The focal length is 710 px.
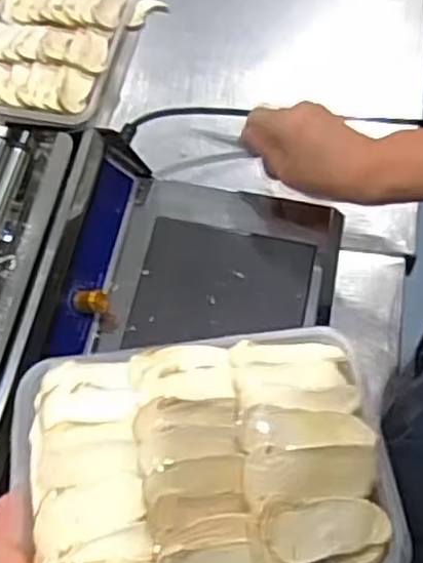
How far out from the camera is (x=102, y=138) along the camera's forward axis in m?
0.525

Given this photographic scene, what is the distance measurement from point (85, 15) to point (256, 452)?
1.674ft

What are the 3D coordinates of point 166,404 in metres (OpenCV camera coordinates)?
(-0.022, 0.061, 0.362)

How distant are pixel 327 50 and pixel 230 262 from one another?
37.3 centimetres

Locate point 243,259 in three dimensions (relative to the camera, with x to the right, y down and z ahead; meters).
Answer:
(0.024, -0.017, 0.532)

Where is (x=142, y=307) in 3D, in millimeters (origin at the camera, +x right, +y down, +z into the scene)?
(-50, 18, 523)

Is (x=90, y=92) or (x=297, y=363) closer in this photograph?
(x=297, y=363)

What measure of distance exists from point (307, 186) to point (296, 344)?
0.492 feet

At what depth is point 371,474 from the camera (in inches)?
13.74

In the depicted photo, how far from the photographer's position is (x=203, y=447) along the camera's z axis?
347 millimetres

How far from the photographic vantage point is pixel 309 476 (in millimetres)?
342

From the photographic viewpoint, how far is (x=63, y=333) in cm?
51.0

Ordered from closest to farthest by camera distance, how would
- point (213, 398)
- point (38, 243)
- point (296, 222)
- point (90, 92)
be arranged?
point (213, 398)
point (38, 243)
point (296, 222)
point (90, 92)

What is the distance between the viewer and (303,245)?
53.9cm

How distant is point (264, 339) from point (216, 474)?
8.2 centimetres

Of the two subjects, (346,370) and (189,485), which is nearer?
(189,485)

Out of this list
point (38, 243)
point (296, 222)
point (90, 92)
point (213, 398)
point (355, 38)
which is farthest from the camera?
point (355, 38)

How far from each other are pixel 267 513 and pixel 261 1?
562mm

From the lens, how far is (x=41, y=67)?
0.665 m

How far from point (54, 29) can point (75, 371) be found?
0.430m

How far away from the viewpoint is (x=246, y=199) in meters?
0.568

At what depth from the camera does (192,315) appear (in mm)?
523
